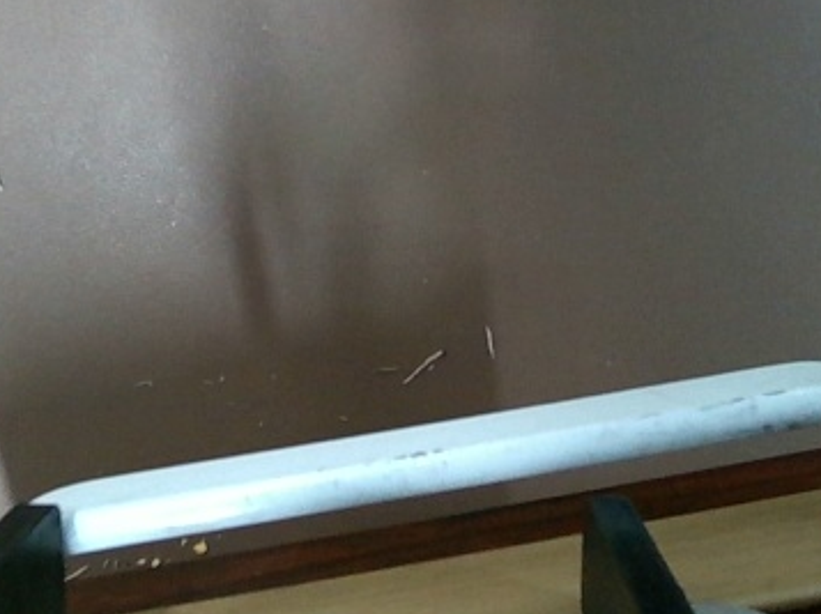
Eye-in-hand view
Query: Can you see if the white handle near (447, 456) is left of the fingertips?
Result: no
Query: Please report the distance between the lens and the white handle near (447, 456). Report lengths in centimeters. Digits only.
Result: 15.4
